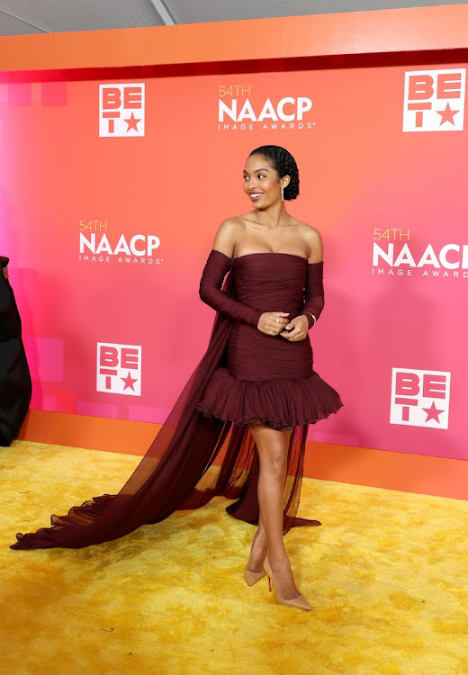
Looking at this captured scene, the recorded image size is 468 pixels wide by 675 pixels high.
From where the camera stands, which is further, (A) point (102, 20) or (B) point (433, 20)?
(A) point (102, 20)

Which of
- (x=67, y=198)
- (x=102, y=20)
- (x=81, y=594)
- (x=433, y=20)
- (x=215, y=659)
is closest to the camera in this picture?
(x=215, y=659)

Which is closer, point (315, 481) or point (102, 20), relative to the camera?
point (315, 481)

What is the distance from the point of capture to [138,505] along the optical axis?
263 centimetres

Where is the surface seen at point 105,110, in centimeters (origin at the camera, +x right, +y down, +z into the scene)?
(-72, -127, 380)

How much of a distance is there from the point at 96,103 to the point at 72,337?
1.35 metres

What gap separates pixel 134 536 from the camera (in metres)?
2.86

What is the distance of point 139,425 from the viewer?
3.91m

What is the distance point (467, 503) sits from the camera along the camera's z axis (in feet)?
10.8

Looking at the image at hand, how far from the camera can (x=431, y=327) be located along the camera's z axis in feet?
11.0

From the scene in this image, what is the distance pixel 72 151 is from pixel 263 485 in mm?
2472

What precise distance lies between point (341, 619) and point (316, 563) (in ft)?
1.39

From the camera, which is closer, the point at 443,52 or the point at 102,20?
the point at 443,52

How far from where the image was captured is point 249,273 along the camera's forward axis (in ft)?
7.50

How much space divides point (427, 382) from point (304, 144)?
53.5 inches

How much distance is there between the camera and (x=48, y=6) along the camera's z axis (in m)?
5.31

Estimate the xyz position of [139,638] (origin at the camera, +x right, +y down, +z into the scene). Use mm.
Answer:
(-287, 918, 2064)

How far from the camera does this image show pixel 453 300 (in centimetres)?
332

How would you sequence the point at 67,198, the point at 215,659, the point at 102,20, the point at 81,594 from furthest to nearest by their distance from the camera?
the point at 102,20 > the point at 67,198 > the point at 81,594 > the point at 215,659

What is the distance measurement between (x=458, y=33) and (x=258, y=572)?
2495 millimetres

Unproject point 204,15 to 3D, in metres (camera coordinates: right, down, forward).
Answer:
(-0.25, -2.79, 5.87)

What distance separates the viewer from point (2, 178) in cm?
405

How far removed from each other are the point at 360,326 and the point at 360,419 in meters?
0.49
